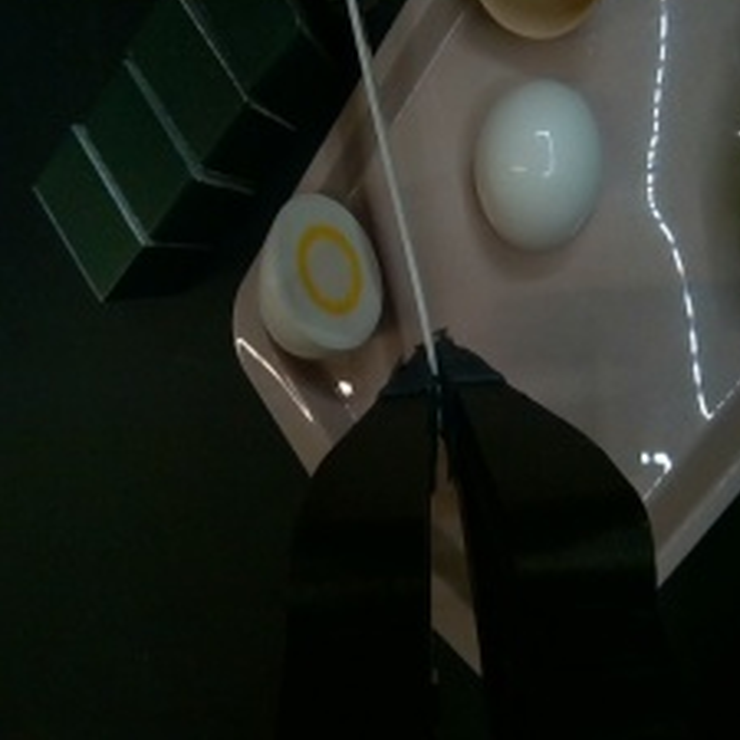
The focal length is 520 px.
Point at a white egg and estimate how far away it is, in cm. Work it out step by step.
Position in the image: (537, 149)
Endpoints: (475, 164), (600, 164)
Apparent span = 600 − 475 = 125 px
Real span ≈ 3.8 cm
Depth = focal length × real span / apparent span = 520 × 3.8 / 125 = 15.8 cm
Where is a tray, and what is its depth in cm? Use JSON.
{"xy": [669, 333], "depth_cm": 17.0}
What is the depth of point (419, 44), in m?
0.17
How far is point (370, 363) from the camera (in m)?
0.19
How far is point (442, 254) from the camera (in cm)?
18.2
